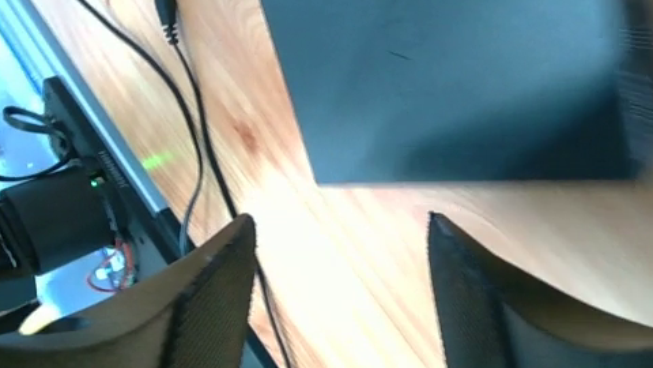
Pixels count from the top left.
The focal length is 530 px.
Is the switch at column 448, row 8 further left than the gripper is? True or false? False
